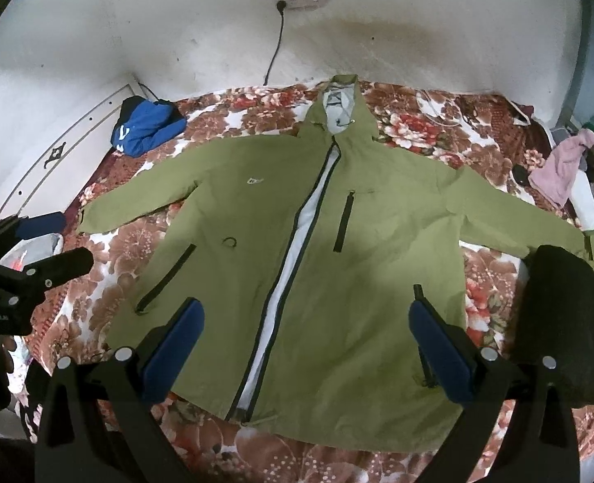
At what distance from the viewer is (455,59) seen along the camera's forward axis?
2.060ft

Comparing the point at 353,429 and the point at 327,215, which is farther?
the point at 327,215

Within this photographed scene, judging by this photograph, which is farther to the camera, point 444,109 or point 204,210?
point 444,109

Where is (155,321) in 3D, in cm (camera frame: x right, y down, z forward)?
(-27.9, 16.0, 42.4)

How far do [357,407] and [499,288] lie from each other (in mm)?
374

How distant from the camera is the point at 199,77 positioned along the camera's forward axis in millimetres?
962

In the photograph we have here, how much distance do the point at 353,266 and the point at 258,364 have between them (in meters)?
0.24

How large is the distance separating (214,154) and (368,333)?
63.4cm

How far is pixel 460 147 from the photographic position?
669 mm

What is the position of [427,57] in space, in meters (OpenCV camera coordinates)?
(0.490, -0.694, 0.671)

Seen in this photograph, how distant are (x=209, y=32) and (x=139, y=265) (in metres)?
0.98

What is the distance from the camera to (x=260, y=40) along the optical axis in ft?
2.55

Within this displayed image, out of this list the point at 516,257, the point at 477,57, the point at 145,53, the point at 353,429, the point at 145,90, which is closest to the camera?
the point at 353,429

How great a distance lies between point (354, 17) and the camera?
627mm

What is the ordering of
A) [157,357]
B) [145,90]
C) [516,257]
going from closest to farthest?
1. [157,357]
2. [516,257]
3. [145,90]

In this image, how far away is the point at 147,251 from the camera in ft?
1.82

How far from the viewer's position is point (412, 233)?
47.9cm

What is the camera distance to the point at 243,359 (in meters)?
0.38

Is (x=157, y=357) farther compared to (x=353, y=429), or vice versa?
(x=353, y=429)

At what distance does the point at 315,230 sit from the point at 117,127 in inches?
42.23

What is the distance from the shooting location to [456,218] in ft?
1.53

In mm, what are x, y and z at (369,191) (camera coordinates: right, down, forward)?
(174, -118, 576)

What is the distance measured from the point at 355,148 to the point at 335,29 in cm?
52.7
